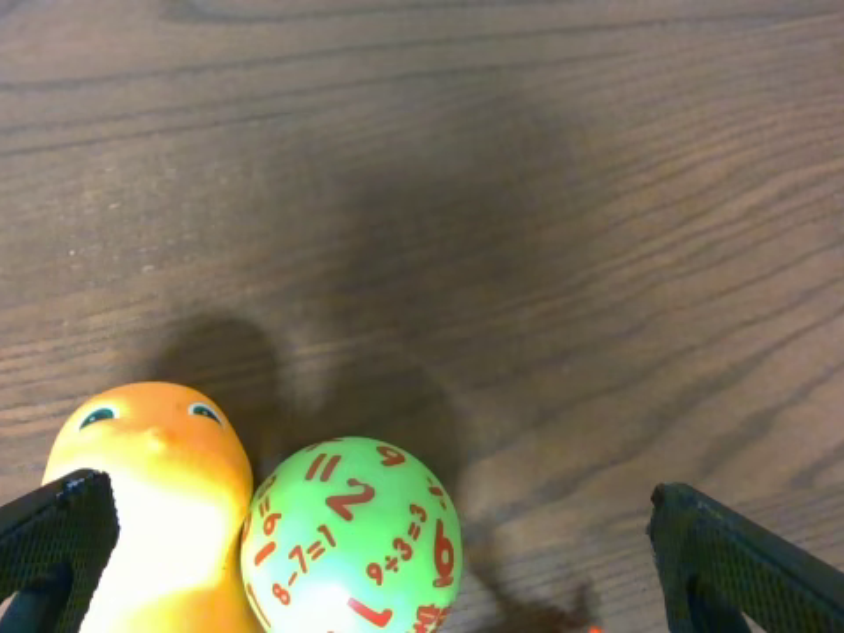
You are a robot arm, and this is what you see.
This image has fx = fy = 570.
A gripper heading camera-left to come level with the yellow duck halts here. Which error is this, overshot or stopped short?
Stopped short.
To touch the yellow duck and then the green numbered ball, should the gripper travel to the right or left?
Right.
With pixel rows counted downward from the top edge, which has the smaller row number, the yellow duck or the green numbered ball?
The yellow duck.
